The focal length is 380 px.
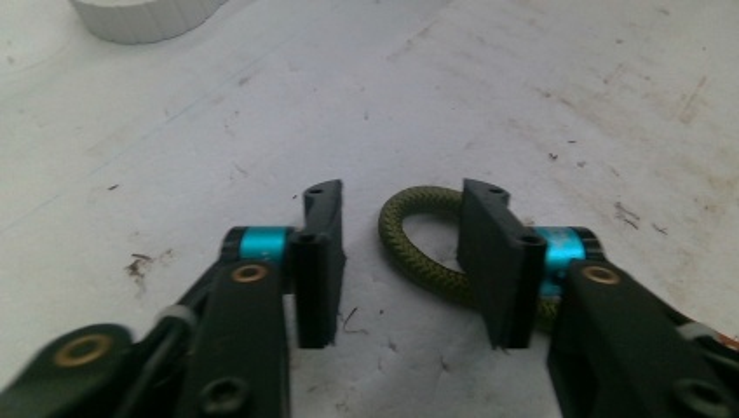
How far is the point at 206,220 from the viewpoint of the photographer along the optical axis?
11.4cm

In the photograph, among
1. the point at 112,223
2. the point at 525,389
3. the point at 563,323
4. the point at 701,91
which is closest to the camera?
the point at 563,323

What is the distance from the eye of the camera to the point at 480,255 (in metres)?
0.083

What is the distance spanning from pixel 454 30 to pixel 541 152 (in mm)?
66

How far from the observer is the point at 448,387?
0.305 ft

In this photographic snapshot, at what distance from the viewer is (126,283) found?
0.343ft

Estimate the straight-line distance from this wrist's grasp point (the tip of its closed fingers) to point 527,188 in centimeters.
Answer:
4.3

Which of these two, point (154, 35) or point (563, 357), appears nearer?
point (563, 357)

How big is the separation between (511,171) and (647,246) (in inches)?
1.75

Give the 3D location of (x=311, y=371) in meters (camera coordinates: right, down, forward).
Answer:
(-0.015, 0.041, 0.094)

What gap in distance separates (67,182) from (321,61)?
9.5 cm

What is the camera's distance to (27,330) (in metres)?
0.099

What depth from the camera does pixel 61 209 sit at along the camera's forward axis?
115 mm

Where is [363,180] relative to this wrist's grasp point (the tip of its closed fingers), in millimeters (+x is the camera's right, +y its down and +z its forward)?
(-12, -17, 7)

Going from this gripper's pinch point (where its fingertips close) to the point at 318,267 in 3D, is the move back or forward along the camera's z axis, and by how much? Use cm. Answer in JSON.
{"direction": "back", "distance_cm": 4.0}

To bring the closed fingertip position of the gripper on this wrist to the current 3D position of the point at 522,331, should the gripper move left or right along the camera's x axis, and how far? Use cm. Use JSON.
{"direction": "right", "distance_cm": 2.0}

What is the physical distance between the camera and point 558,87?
141 mm

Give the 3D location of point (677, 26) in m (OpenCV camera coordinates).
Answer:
(0.129, -0.077, 0.158)

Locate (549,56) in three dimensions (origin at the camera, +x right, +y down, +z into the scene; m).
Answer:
(0.071, -0.060, 0.148)

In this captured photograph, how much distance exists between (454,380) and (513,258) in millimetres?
42

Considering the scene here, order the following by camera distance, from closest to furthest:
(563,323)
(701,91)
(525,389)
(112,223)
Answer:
(563,323)
(525,389)
(112,223)
(701,91)

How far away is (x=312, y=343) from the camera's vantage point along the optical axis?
78 millimetres

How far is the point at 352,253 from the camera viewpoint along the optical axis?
109 mm

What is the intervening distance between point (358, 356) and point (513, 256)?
0.049 m

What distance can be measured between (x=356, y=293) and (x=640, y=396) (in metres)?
0.069

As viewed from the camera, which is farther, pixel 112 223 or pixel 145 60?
pixel 145 60

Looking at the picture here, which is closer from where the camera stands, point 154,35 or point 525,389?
point 525,389
